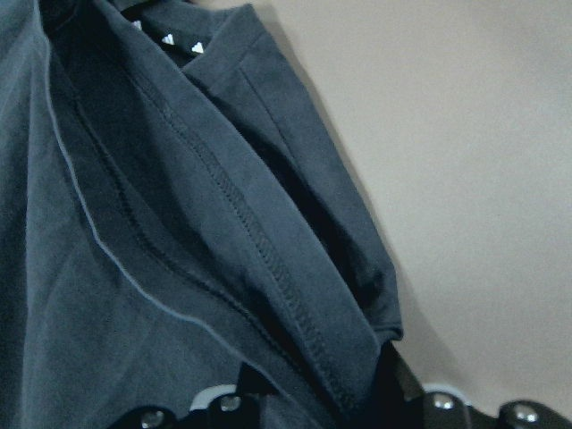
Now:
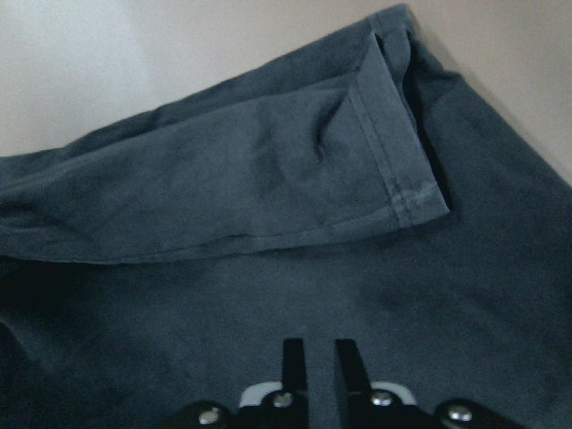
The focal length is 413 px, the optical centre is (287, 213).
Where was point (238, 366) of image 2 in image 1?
out of view
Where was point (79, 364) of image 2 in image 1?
out of view
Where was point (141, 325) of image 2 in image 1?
out of view
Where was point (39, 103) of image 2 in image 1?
out of view
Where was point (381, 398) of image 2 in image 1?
on the gripper
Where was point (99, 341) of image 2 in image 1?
out of view
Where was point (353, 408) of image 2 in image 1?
on the gripper
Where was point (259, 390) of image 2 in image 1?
on the gripper
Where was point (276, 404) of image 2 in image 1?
on the gripper
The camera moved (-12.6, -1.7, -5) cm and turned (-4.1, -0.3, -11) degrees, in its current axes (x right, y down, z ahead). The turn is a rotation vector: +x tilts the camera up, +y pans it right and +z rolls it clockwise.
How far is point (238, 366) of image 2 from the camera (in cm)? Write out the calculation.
Same point in image 1: out of view, so can't triangulate
Estimated depth ~ 26.8 cm
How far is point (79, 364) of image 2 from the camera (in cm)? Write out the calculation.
Same point in image 1: out of view, so can't triangulate
Estimated depth ~ 28.6 cm
